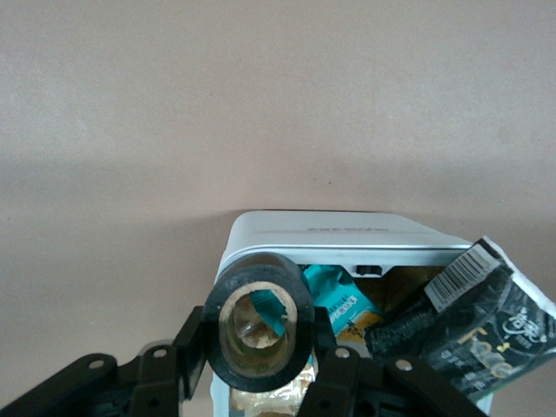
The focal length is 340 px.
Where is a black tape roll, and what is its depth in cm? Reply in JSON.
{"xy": [261, 379], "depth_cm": 13.7}
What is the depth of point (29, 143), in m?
0.24
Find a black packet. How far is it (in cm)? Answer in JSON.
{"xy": [469, 322], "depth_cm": 12.9}
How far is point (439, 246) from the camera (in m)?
0.16
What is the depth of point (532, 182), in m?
0.28
